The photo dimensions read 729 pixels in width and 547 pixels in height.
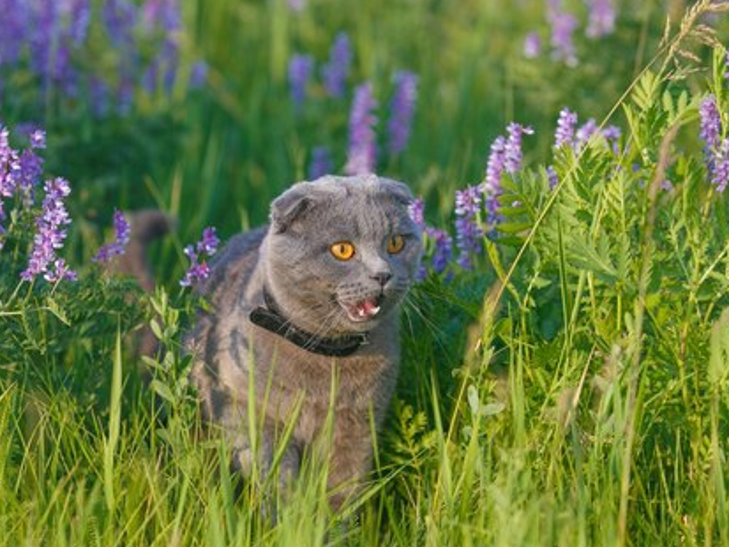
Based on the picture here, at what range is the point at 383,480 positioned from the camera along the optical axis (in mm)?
7020

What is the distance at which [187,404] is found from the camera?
7.33m

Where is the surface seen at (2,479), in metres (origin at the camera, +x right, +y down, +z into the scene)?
(-0.73, 0.42, 6.46)

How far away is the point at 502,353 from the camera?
308 inches

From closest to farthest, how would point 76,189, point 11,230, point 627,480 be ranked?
point 627,480, point 11,230, point 76,189

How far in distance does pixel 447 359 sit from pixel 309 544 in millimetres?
1862

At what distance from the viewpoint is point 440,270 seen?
843 centimetres

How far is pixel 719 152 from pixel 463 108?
18.5ft

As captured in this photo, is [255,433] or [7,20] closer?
[255,433]

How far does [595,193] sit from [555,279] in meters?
0.37

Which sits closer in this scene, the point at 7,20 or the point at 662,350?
the point at 662,350

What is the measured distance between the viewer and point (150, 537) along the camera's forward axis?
263 inches

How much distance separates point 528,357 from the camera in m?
7.23

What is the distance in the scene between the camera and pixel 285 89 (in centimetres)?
1394

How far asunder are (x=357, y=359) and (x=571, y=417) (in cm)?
135

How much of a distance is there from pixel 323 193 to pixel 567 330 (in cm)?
72

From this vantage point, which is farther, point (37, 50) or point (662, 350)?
point (37, 50)

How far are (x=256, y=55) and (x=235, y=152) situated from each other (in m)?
2.24

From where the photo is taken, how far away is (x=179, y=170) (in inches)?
421

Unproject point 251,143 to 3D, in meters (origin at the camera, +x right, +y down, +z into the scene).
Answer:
(-0.45, -0.51, 12.57)

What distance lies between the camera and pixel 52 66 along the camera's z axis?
1093 centimetres

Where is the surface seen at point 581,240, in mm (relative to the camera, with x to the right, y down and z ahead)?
(466, -70, 6843)

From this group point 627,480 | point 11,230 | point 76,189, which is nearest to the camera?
point 627,480
